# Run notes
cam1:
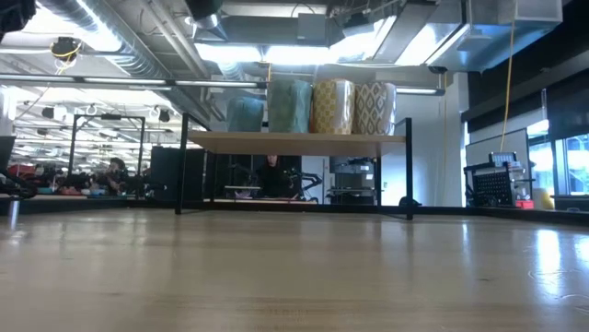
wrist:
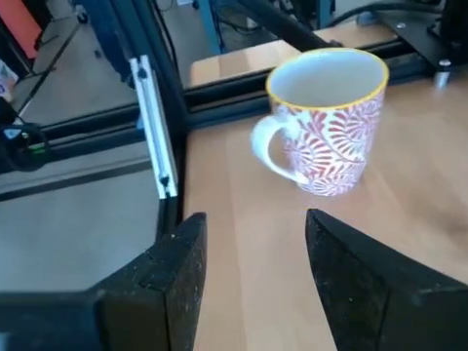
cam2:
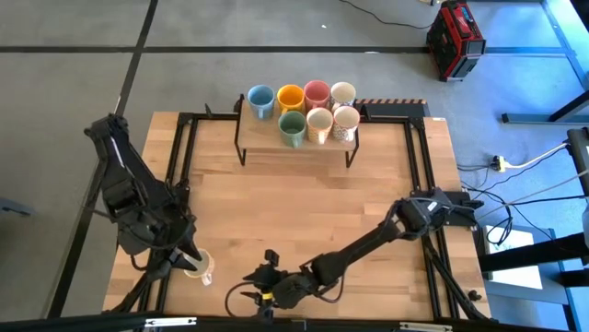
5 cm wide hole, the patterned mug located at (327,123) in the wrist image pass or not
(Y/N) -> N.
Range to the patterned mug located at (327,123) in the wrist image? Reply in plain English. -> About 21.9 cm from the camera.
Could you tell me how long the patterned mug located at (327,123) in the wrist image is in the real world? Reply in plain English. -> Somewhere around 11.7 cm.
